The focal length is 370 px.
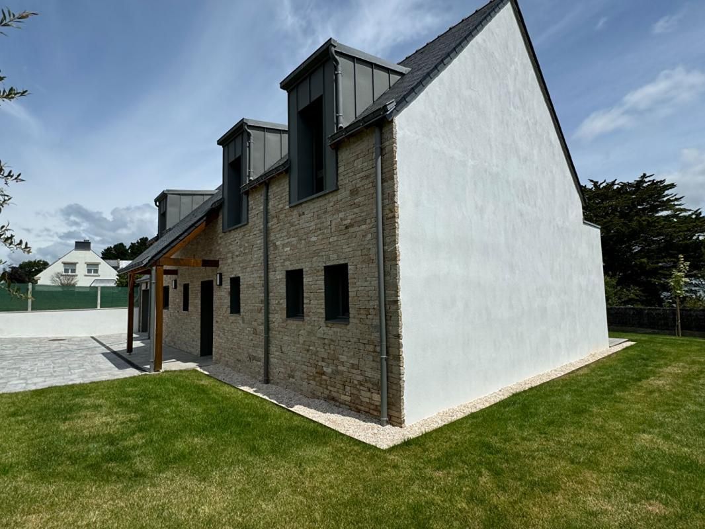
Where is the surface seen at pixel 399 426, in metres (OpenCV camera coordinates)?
(0.75, 2.55, 5.92)

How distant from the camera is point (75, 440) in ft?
18.5

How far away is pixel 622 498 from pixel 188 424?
6.03 metres

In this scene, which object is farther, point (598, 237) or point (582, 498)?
point (598, 237)

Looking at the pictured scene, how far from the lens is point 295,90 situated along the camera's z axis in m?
8.70

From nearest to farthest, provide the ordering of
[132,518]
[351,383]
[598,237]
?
[132,518] → [351,383] → [598,237]

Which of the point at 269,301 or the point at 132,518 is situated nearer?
the point at 132,518

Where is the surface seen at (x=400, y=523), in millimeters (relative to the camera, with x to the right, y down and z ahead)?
(457, 2468, 3572)

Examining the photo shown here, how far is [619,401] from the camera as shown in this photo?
7.21 meters

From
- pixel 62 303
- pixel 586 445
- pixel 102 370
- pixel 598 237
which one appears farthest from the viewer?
pixel 62 303

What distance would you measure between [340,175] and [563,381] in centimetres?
693

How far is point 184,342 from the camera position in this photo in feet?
46.6

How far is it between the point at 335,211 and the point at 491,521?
5.26 m

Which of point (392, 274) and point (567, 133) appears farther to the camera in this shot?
point (567, 133)

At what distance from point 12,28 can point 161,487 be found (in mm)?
4452

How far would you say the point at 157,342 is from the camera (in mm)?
10500

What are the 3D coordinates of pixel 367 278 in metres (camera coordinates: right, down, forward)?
(0.26, 0.23, 6.43)

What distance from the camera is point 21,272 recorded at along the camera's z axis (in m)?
2.10

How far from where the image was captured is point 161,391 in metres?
8.31

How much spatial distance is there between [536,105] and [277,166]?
7428 mm

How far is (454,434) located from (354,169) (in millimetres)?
4703

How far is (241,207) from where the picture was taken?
11.3 metres

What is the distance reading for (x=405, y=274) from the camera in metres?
6.09
